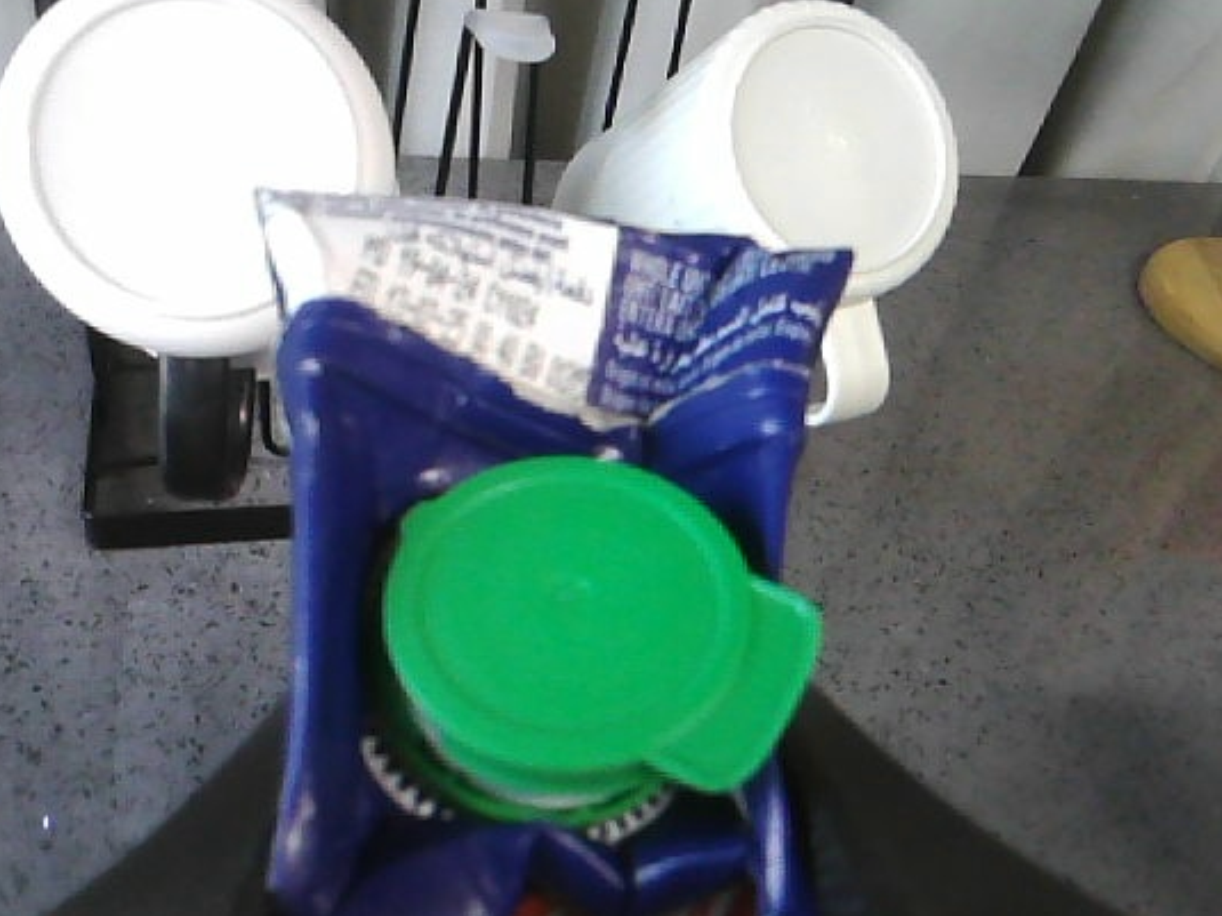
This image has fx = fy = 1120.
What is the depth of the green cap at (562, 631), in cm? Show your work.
True span: about 3.2 cm
Opposite edges: (389, 650), (809, 604)
Apparent span = sqrt((809 - 389)^2 + (650 - 604)^2) = 423 px
Depth = focal length * true span / apparent span = 1120 * 3.2 / 423 = 8.5 cm
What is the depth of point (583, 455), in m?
0.098
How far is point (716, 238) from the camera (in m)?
0.101
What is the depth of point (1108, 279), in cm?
57.0
